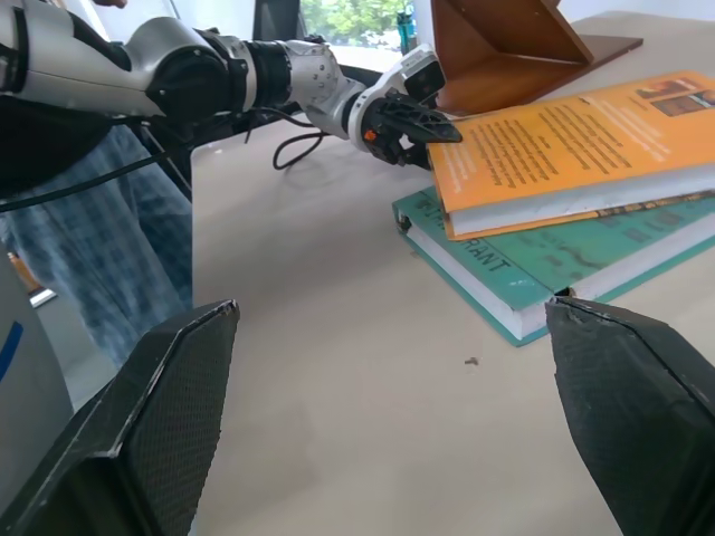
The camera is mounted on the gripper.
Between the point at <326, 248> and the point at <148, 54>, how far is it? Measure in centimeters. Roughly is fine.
21 centimeters
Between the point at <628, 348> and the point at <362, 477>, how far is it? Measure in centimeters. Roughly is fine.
18 centimeters
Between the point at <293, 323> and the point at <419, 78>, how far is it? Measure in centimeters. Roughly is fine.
27 centimeters
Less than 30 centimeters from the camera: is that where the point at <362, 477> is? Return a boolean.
true
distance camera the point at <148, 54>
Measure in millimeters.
335 millimeters
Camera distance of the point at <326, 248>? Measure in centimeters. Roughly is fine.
40 centimeters
